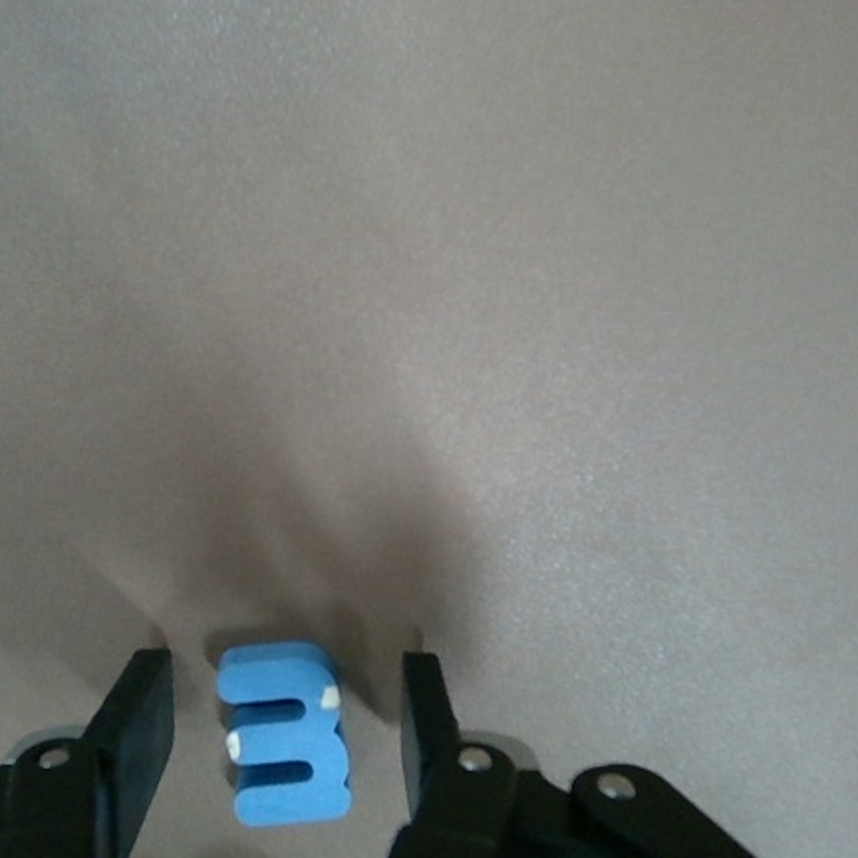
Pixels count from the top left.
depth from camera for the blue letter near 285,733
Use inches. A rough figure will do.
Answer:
6 in
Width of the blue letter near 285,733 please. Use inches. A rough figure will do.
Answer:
1 in
